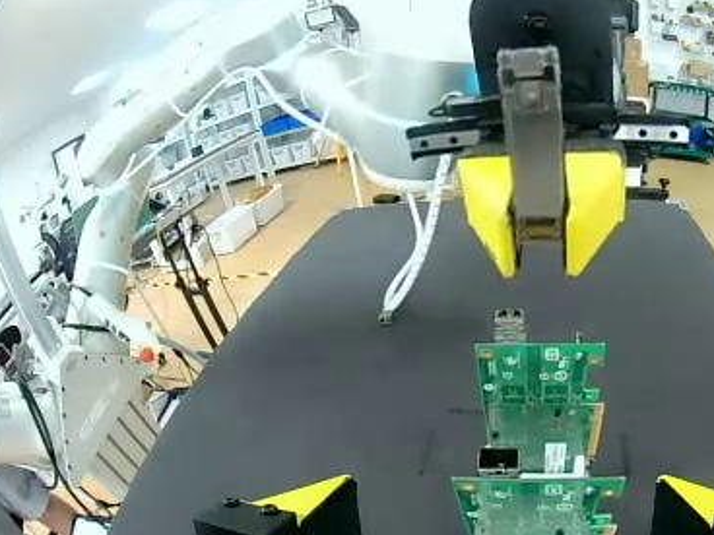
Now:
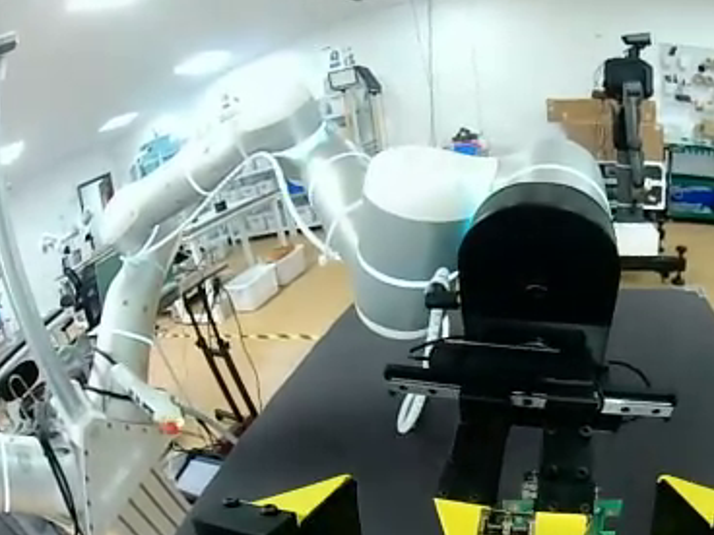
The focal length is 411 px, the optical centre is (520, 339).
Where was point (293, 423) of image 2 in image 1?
[268, 331]
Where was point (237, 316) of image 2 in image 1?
[217, 259]
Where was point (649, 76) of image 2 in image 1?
[634, 12]
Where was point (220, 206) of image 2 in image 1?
[196, 151]
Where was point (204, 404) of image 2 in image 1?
[184, 342]
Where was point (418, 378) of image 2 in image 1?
moved
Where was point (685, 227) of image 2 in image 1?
[669, 163]
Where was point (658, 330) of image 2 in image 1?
[640, 236]
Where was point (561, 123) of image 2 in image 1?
hidden
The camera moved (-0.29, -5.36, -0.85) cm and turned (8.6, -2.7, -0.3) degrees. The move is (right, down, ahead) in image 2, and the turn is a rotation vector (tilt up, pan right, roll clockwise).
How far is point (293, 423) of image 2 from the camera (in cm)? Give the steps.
Same point in image 1: (268, 331)
Lens distortion: too large to triangulate
Depth ~ 47.8 cm
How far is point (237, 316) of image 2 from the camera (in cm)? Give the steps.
Same point in image 1: (217, 259)
Lens distortion: too large to triangulate
Depth ~ 257.9 cm
